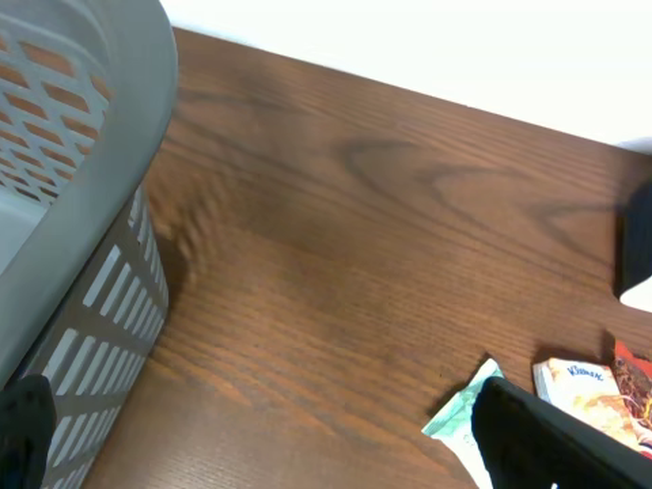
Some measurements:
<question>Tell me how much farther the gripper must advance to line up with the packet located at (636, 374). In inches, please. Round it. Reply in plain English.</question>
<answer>Looking down the gripper's axis, the fingertips are behind the packet located at (636, 374) by 8 in.</answer>
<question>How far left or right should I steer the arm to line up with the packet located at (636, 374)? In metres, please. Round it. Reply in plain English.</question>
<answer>To be in line with the packet located at (636, 374), the fingertips should slide 0.30 m right.</answer>
